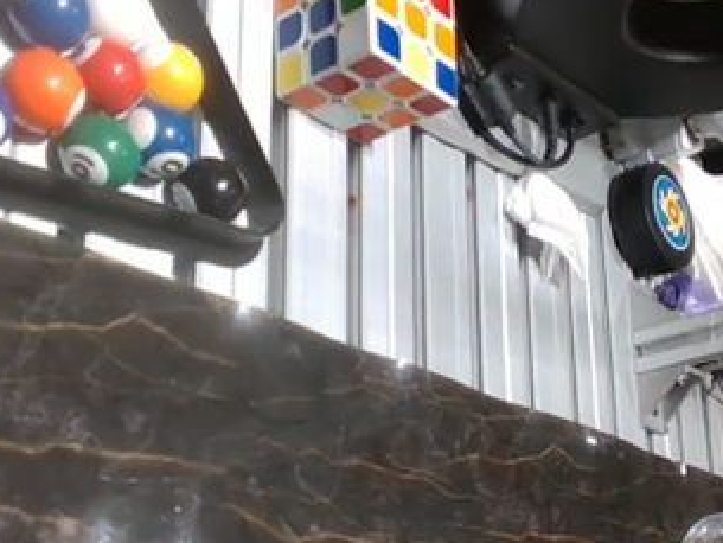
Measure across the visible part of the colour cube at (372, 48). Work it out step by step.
Actual span ≈ 7.7 cm
Edges: (276, 48), (456, 48)
Span in pixels = 456 - 276 = 180 px
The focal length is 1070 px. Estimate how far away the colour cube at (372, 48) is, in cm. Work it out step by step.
Distance from the camera = focal length × actual span / span in pixels = 1070 × 7.7 / 180 = 45.8 cm
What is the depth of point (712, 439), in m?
0.755
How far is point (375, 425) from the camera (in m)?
0.456
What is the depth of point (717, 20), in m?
0.573
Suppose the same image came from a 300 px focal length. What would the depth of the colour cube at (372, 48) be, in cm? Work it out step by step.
Distance from the camera = focal length × actual span / span in pixels = 300 × 7.7 / 180 = 12.8 cm
